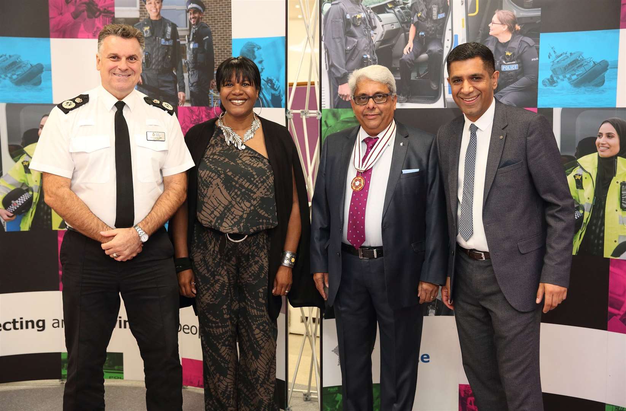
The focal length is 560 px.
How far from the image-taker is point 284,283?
2873mm

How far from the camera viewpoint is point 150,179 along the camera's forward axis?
2.63 meters

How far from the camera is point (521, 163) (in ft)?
7.62

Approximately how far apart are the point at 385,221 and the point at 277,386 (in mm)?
1473

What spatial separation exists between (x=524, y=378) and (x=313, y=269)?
1.09 m

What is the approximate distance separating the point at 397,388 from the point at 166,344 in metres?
1.15

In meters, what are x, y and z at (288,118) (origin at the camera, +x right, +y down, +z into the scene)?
(-0.14, -0.51, 3.29)

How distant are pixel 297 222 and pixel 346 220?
12.6 inches

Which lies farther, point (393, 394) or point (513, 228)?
point (393, 394)

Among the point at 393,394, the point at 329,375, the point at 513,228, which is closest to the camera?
the point at 513,228

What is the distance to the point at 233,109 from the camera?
275 cm

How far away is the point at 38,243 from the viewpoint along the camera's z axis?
3.64m

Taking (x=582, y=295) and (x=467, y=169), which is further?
(x=582, y=295)

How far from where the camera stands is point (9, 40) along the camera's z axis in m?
3.47

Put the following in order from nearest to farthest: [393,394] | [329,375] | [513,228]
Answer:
1. [513,228]
2. [393,394]
3. [329,375]

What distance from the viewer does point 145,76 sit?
3.47 metres

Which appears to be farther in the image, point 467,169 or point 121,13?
point 121,13

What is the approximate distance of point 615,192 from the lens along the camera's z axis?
9.48ft

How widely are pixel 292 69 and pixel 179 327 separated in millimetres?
2759

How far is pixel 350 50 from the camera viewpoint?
3.12 meters

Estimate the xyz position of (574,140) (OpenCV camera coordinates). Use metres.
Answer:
(1.38, -0.34, 2.96)

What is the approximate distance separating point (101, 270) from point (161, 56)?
149 cm

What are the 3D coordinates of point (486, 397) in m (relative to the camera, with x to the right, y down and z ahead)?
(0.79, 0.88, 2.56)
